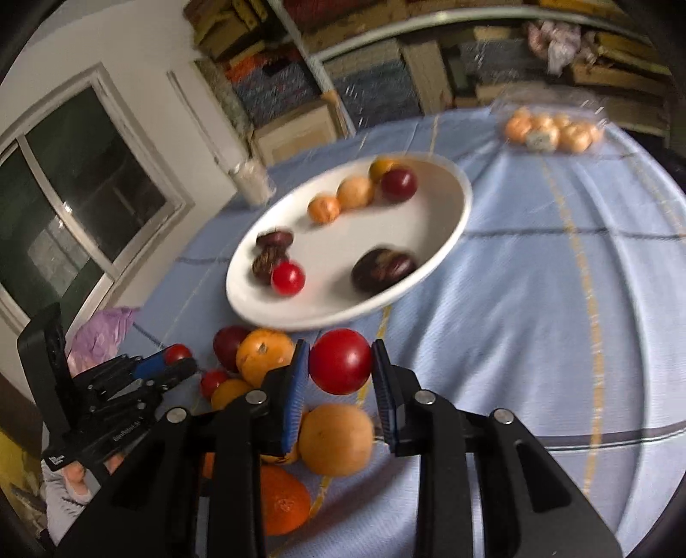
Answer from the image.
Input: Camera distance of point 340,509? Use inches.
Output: 4.2 in
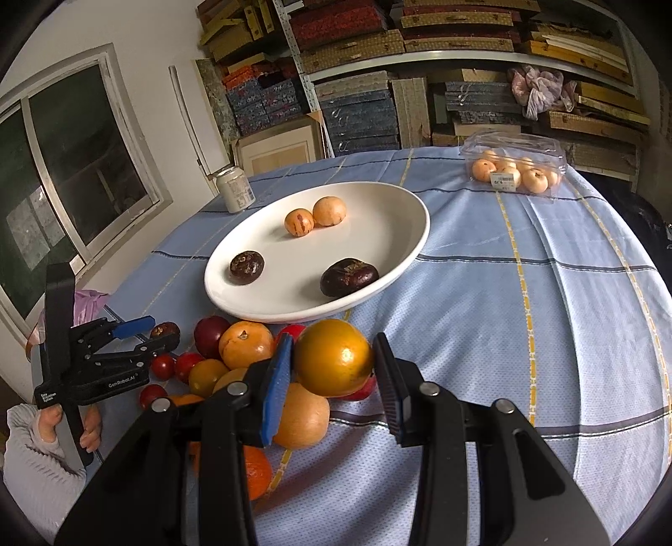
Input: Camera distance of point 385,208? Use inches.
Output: 12.2 in
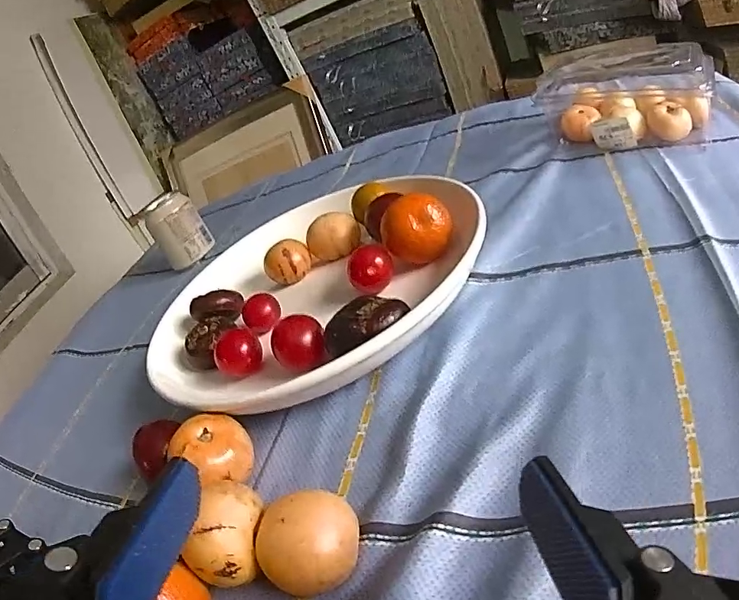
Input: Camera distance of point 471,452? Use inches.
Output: 7.4 in
